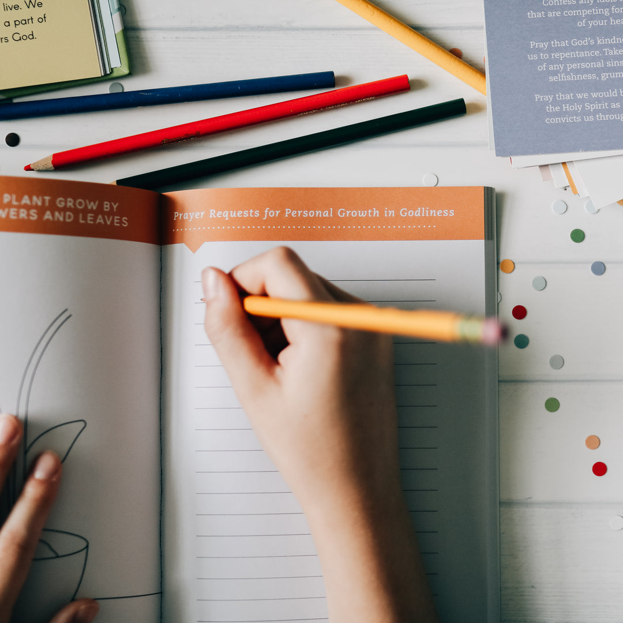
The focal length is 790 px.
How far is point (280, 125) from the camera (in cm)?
35.4
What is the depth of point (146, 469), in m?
0.329
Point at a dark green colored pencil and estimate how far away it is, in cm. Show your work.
Location: (294, 146)
Opposite edges: (115, 183), (464, 106)
Size in the image = √((464 − 115)² + (183 − 106)²) = 357 px
Physical size ≈ 15.7 cm
Depth = focal length × physical size ÷ size in the image = 790 × 15.7 ÷ 357 = 34.7 cm
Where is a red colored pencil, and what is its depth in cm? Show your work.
Location: (223, 124)
Opposite edges: (23, 168), (406, 81)
Size in the image = √((406 − 23)² + (168 − 81)²) = 393 px
Physical size ≈ 17.3 cm
Depth = focal length × physical size ÷ size in the image = 790 × 17.3 ÷ 393 = 34.8 cm
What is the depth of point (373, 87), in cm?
35.1
